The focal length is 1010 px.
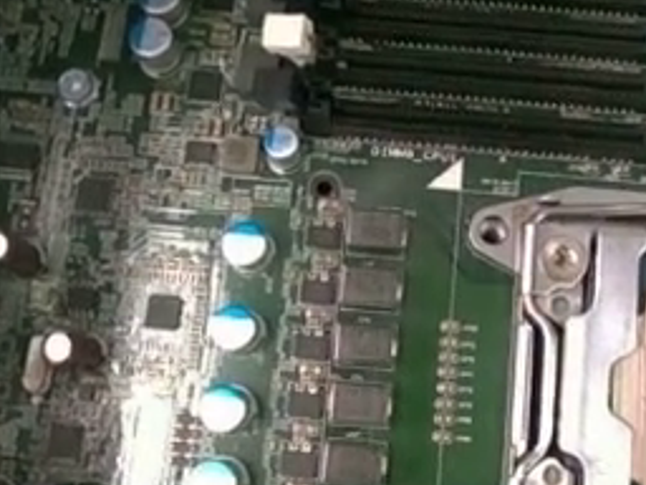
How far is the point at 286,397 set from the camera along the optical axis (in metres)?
0.18

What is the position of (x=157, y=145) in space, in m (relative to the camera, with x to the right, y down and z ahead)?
(-0.031, -0.019, 0.193)

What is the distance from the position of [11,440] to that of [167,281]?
38mm

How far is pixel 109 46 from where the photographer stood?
0.650 ft

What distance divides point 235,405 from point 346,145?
0.170 feet

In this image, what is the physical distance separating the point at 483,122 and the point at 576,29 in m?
0.03

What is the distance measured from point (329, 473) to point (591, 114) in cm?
8.2

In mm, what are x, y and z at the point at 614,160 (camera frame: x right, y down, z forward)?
(55, -15, 185)

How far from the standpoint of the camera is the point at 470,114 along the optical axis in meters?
0.19

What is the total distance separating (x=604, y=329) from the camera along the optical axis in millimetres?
174

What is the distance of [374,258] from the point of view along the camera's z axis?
0.18m

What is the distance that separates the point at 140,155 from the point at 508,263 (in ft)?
0.24

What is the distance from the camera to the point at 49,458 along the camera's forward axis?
18.4 centimetres

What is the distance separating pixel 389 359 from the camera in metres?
0.18

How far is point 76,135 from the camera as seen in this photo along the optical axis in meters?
0.20

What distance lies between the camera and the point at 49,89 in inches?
7.76

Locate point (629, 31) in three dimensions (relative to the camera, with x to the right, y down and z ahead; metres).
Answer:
(0.059, -0.041, 0.188)

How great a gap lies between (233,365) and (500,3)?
0.280 feet
